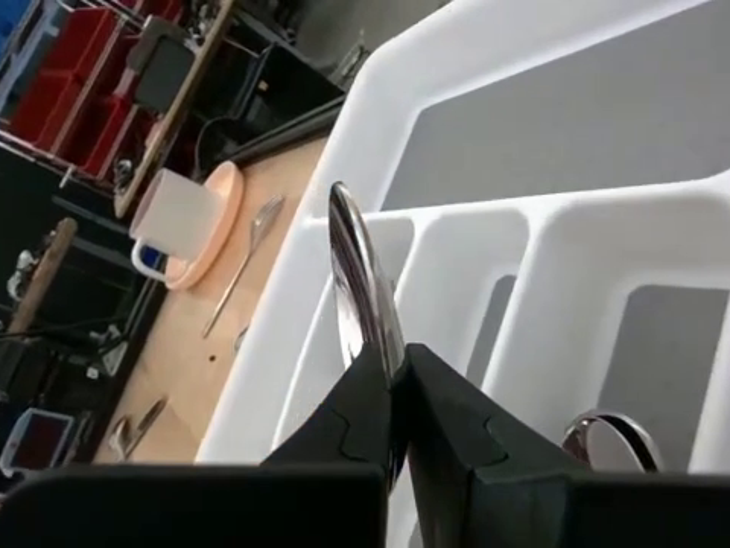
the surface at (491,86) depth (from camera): 8.8 in
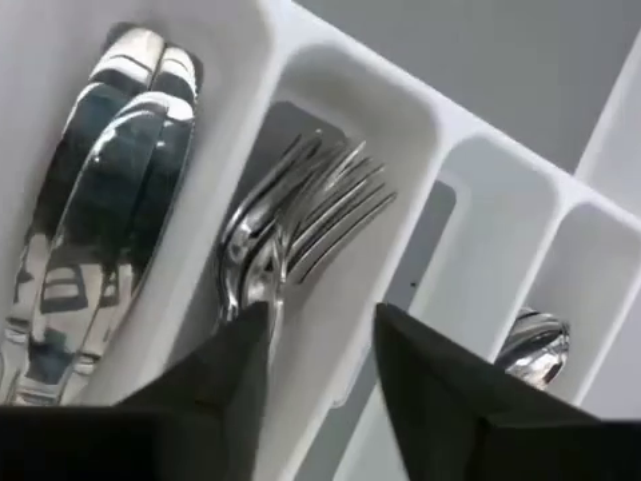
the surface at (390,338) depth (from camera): 3.7 in
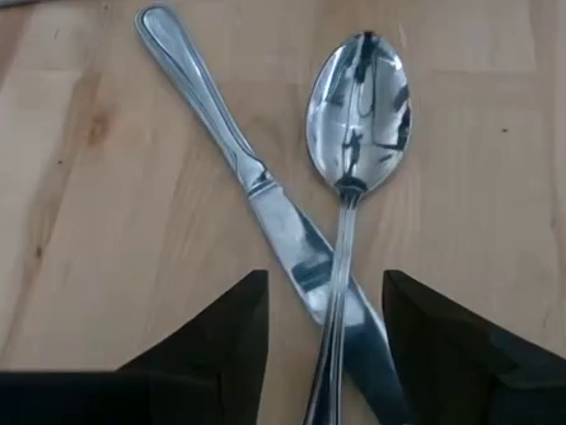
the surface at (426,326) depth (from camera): 3.1 in
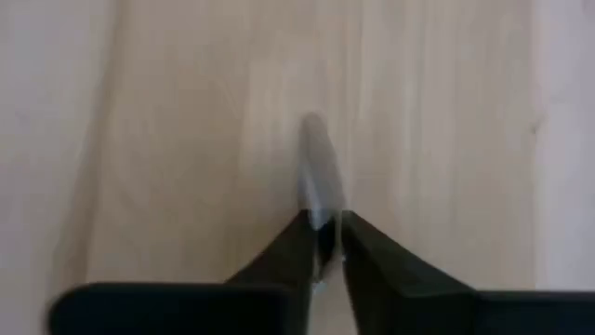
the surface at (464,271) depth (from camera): 4.6 in
